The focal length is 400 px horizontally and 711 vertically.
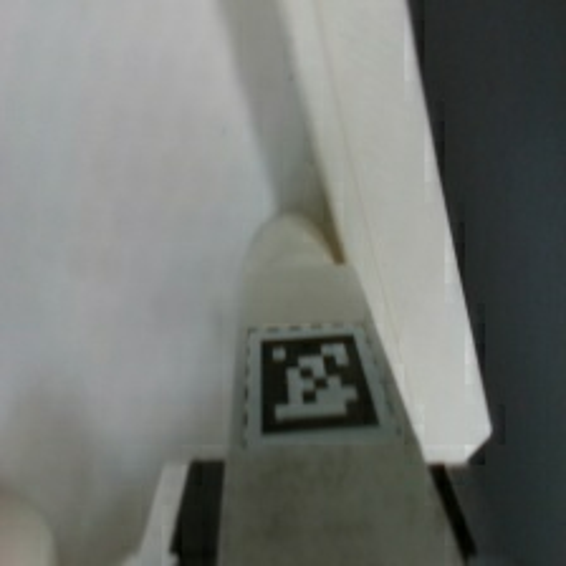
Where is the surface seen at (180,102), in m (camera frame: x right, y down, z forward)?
(-0.033, -0.030, 0.123)

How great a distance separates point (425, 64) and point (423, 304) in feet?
0.15

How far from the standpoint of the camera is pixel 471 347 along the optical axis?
4.69 inches

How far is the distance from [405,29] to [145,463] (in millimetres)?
117

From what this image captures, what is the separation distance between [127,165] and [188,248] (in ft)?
0.08

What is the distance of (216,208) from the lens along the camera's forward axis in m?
0.13

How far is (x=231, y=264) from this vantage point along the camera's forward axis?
134mm

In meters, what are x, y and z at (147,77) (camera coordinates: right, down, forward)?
(-0.042, -0.034, 0.120)

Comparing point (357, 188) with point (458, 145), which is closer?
point (357, 188)

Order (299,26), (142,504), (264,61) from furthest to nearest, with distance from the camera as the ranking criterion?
(142,504)
(264,61)
(299,26)

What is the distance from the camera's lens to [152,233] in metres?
0.13

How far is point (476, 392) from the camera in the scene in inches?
4.80

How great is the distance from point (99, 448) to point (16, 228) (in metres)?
0.05

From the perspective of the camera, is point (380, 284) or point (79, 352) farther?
point (79, 352)

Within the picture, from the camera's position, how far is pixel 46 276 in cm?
12.9

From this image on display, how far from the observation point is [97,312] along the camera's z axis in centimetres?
13.2

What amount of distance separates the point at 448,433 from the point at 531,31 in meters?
0.08

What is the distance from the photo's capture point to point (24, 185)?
12.2cm

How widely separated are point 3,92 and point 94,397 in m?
0.06

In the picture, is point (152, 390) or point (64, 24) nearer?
point (64, 24)

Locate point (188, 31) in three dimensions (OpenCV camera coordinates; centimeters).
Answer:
(-2.9, -4.1, 11.9)

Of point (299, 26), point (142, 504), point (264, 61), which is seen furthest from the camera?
point (142, 504)

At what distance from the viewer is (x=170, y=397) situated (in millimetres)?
141
